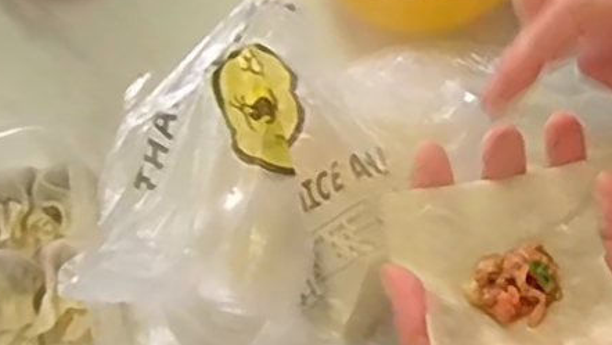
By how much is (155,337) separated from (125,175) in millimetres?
61

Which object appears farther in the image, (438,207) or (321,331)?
(321,331)

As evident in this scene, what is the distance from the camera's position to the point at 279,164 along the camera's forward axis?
0.307 metres

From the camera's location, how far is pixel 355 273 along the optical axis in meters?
0.323

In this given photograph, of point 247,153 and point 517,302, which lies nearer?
point 517,302

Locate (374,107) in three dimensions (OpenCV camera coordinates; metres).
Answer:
(0.027, -0.025, 0.319)

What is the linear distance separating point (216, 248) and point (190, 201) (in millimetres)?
19

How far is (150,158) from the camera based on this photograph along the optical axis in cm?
30.1

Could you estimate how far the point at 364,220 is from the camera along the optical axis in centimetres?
31.8

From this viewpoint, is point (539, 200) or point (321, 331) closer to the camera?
point (539, 200)

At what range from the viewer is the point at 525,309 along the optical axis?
0.279 metres

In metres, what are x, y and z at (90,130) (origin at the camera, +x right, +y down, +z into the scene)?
(-0.107, -0.021, 0.448)

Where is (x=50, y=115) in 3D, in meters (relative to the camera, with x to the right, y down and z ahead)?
(-0.130, -0.029, 0.459)

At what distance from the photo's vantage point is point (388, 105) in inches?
12.53

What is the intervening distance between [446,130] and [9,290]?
210mm

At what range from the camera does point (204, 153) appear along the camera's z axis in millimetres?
306

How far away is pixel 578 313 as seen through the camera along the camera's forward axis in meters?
0.279

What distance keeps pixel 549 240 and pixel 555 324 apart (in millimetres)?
32

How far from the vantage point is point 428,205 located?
0.298 metres

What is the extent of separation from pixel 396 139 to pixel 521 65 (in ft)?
0.230

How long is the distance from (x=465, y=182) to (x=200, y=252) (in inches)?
3.80
